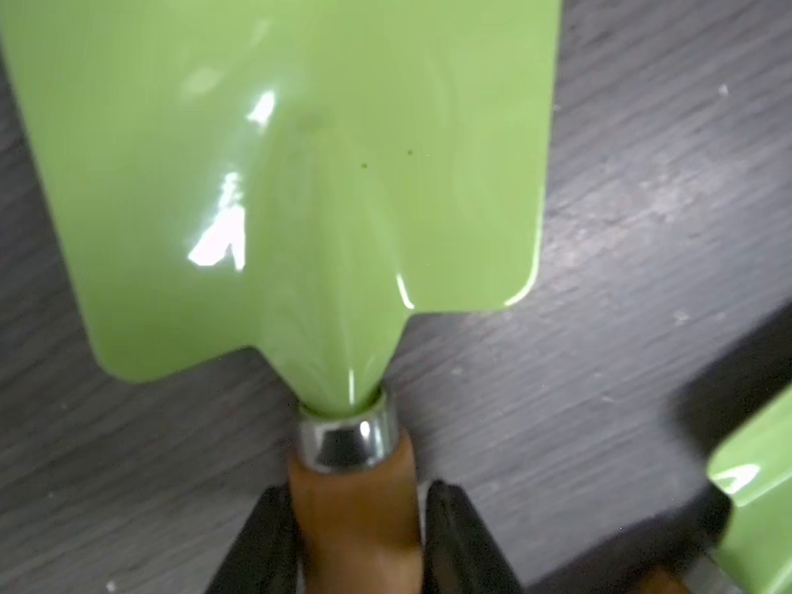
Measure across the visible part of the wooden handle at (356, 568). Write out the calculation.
True size ≈ 1.9 cm
Edge pixels: (304, 574), (422, 561)
Size in pixels = √((422 - 304)² + (574 - 561)²) = 119 px
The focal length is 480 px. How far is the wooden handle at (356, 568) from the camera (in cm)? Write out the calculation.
Depth = focal length × true size / size in pixels = 480 × 1.9 / 119 = 7.7 cm
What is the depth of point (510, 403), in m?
0.093
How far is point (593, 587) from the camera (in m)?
0.112
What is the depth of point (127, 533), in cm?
10.0
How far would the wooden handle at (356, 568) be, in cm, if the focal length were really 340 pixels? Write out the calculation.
Depth = focal length × true size / size in pixels = 340 × 1.9 / 119 = 5.4 cm
